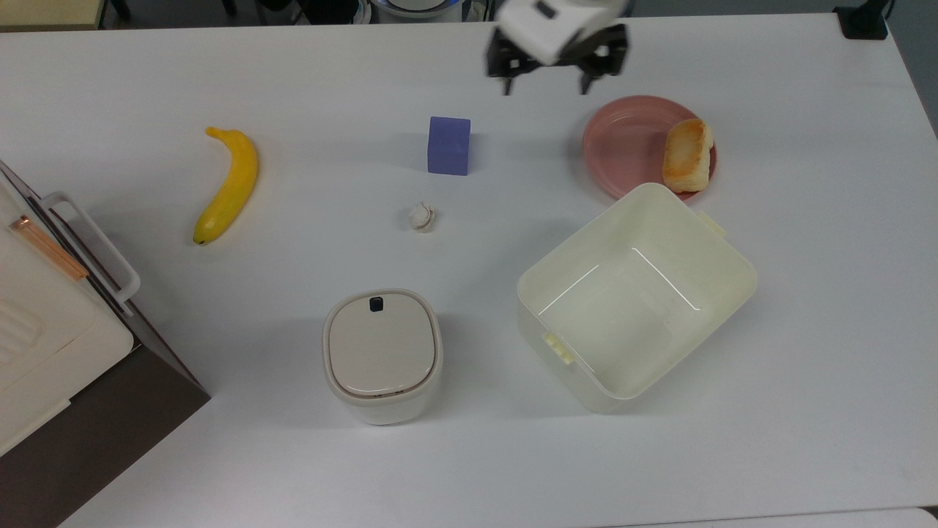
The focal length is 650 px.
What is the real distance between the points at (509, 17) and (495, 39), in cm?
11.3
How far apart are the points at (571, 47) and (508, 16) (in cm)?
9.2
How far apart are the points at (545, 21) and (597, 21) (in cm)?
5.1
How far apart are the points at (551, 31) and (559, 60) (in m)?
0.142
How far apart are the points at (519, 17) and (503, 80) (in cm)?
17.5
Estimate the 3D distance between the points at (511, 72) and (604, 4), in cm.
16.8
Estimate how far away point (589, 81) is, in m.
0.745
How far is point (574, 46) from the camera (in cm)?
63.4
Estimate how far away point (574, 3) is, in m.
0.562
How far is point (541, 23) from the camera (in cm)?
56.5
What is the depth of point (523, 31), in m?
0.568
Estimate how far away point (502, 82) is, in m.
0.748
